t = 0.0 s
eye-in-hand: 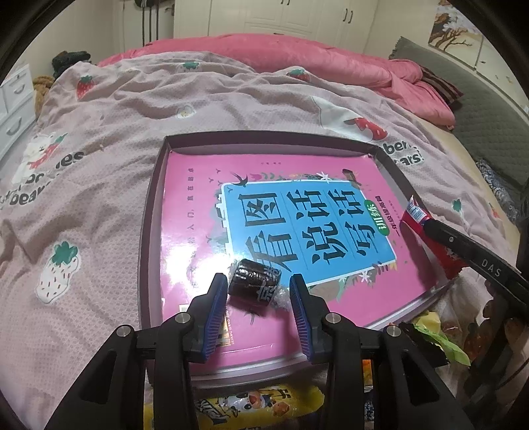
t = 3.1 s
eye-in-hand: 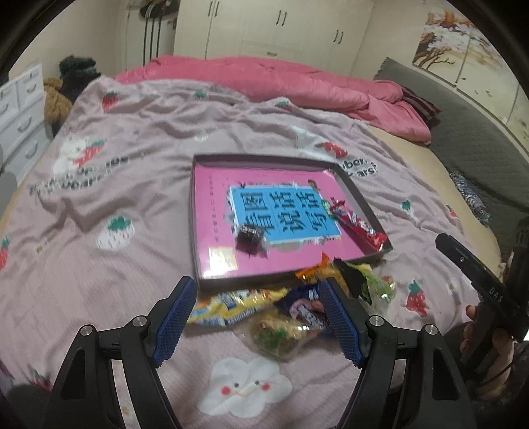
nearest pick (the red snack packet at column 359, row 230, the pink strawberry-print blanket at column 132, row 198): pink strawberry-print blanket
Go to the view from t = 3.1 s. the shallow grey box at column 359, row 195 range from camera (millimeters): 363
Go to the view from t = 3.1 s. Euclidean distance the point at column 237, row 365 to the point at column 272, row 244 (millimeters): 163
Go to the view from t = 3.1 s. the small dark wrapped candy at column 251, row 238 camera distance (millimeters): 251
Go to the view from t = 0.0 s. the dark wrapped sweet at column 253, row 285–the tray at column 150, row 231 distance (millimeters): 86
